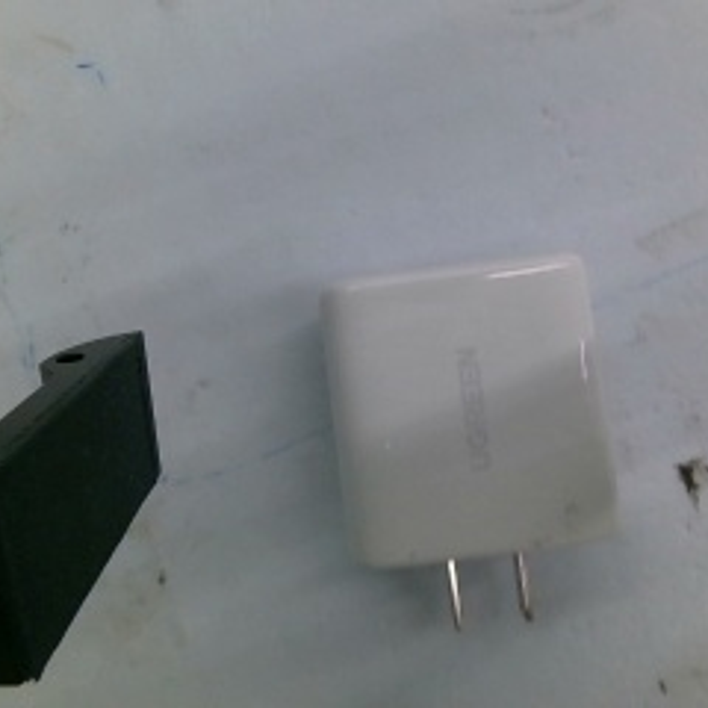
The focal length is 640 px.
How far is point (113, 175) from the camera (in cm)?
13.7
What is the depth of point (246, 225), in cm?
13.6
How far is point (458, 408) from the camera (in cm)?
13.0
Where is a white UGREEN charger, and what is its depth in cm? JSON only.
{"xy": [476, 464], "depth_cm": 12.9}
